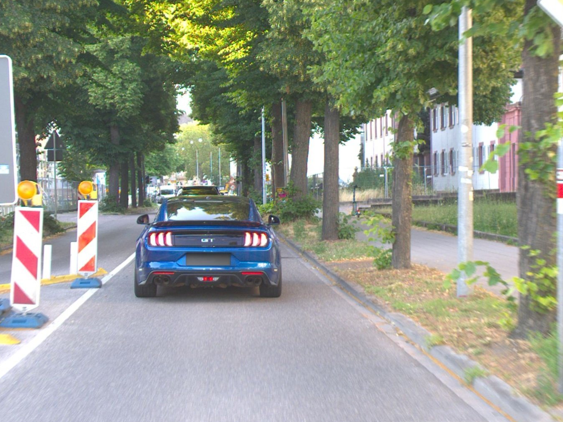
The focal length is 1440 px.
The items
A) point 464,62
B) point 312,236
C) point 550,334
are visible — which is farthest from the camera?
point 312,236

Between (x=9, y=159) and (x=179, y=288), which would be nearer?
(x=9, y=159)

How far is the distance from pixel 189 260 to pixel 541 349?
6.99m

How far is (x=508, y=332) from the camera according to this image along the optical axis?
1330cm

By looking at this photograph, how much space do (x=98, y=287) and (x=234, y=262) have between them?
3.79 metres

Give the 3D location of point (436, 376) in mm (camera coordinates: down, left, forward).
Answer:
(1303, -1224, 11405)

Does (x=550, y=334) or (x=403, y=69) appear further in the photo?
(x=403, y=69)

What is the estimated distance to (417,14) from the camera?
20.5 m

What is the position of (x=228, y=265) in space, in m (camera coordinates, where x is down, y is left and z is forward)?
(0.67, 0.65, 17.58)

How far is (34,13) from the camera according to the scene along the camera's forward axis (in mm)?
31695

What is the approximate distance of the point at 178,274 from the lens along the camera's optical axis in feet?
57.1

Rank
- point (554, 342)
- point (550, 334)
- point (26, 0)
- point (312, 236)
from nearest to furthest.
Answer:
1. point (554, 342)
2. point (550, 334)
3. point (26, 0)
4. point (312, 236)

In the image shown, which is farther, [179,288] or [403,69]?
[403,69]

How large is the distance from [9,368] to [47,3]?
2239 cm

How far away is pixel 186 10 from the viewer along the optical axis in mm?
48333

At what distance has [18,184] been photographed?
51.1 ft

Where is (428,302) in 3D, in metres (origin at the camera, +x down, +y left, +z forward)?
(1.07, -1.73, 16.93)

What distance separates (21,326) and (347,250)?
14.2m

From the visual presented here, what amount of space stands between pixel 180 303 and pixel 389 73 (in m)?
5.44

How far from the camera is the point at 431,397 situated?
10289mm

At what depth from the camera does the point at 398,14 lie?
2070 centimetres

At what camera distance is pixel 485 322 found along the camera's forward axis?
1454 cm

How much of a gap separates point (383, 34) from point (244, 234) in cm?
486
